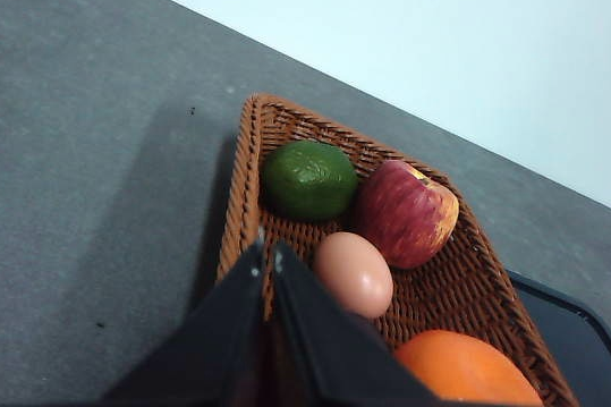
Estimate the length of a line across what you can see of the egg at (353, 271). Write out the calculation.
Actual size: about 5.4 cm
Edges: (322, 240), (388, 306)
Size in pixels = sqrt((388 - 322)^2 + (306 - 240)^2) = 93 px
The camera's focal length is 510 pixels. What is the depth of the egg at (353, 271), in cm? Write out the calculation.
Depth = focal length * actual size / size in pixels = 510 * 5.4 / 93 = 29.6 cm
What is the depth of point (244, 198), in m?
0.281
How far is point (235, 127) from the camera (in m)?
0.489
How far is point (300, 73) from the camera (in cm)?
72.0
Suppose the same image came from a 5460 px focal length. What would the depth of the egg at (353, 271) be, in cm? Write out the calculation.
Depth = focal length * actual size / size in pixels = 5460 * 5.4 / 93 = 317.0 cm
